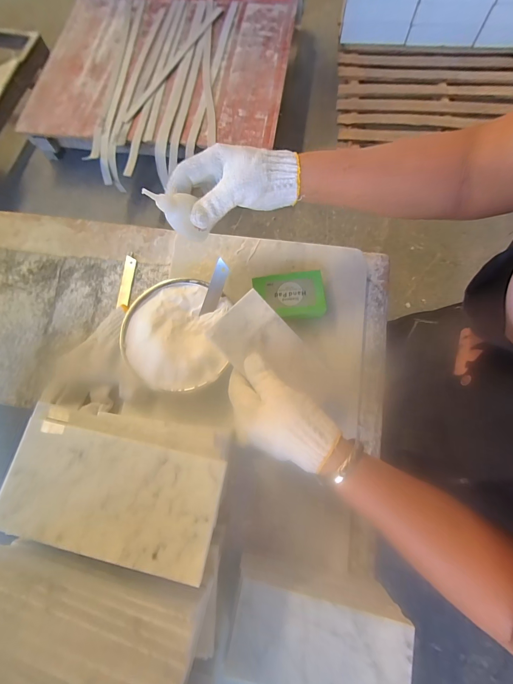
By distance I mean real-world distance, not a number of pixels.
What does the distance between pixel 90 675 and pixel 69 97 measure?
2.046 m

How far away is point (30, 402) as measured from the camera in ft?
1.344

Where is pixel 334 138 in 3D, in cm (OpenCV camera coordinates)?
(43.0, -111.7, 162.5)

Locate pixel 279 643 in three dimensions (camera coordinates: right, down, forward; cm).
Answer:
(2.0, 26.4, 25.9)

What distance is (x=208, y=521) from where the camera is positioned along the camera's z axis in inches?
7.86

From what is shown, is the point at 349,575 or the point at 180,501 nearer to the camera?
the point at 180,501

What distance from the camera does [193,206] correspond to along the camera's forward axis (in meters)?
0.312

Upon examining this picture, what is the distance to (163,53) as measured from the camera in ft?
4.992

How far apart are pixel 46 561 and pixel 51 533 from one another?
0.029 meters

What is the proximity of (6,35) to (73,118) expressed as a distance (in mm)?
853

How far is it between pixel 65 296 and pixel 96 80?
1640 millimetres

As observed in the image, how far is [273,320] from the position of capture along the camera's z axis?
33.5cm

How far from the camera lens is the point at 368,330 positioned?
41.5cm

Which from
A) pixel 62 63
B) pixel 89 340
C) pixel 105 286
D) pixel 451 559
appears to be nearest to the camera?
pixel 451 559

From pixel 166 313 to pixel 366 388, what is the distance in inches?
10.99

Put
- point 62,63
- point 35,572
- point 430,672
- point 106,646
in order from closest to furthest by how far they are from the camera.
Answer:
point 106,646 → point 35,572 → point 430,672 → point 62,63

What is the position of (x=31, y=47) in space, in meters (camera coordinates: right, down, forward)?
(-1.205, -1.575, 1.583)

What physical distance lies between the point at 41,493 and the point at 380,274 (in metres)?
0.457

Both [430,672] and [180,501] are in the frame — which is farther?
[430,672]

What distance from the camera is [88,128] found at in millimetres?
1358

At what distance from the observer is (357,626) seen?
0.259m

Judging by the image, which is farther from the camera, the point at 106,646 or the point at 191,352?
the point at 191,352

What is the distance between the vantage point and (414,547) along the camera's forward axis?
25.6cm
